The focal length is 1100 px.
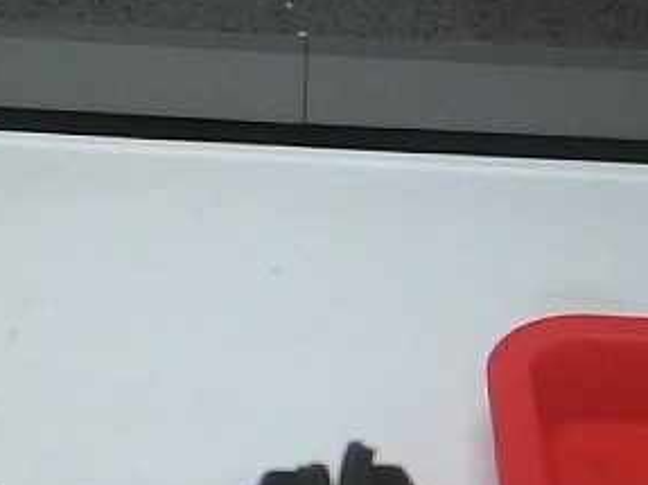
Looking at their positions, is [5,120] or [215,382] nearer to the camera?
[215,382]

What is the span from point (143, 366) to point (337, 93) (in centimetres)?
20.4

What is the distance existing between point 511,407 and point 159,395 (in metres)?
0.125

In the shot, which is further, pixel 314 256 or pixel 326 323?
pixel 314 256

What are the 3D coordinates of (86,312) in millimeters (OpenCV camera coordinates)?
(-91, 27, 425)

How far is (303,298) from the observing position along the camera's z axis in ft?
1.435

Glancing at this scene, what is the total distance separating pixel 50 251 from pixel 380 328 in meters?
0.144

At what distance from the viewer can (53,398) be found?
38.1 centimetres

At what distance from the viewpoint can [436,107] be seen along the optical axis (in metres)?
0.548

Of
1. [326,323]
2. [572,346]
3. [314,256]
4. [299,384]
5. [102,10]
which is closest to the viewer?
[572,346]

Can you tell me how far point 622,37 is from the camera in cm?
50.8

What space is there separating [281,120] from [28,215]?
0.139 meters

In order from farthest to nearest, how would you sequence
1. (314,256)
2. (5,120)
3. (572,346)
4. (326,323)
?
(5,120), (314,256), (326,323), (572,346)

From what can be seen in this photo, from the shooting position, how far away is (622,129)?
548mm

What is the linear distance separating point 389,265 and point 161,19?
0.165 metres

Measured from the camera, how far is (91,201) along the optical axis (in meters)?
0.500

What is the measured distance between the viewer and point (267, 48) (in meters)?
0.534

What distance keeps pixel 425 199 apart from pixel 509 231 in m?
0.044

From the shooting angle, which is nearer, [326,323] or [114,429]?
[114,429]

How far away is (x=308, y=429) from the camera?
36.9cm

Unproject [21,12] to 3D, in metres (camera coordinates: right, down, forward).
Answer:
(-0.142, -0.108, 0.526)

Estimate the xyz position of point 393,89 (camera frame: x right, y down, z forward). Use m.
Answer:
(0.034, -0.075, 0.544)

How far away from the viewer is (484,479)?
1.146ft
